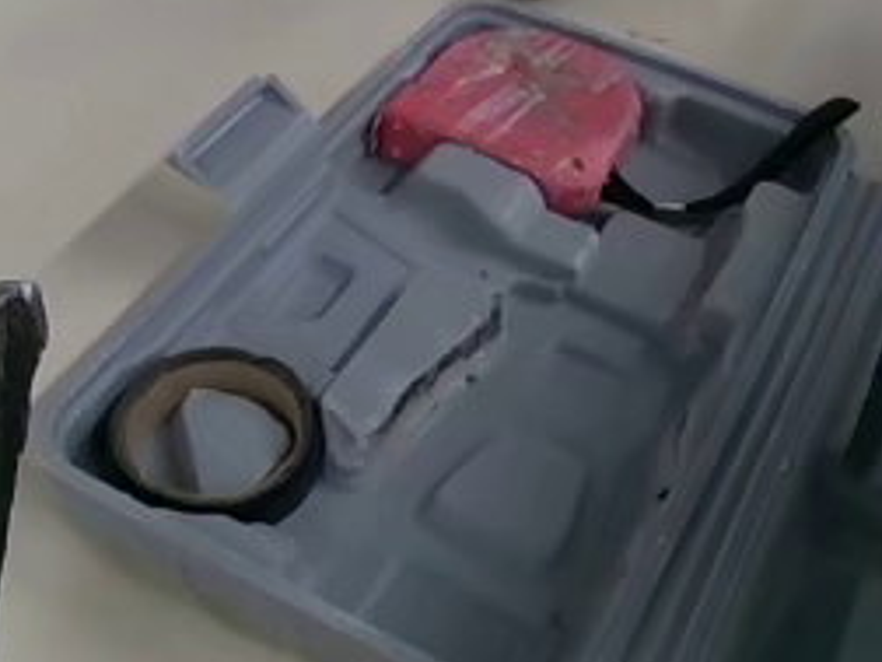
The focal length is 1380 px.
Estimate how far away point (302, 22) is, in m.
0.409
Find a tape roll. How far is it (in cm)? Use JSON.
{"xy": [243, 376], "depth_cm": 29.3}
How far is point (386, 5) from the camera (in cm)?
41.8
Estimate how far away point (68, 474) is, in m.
0.271
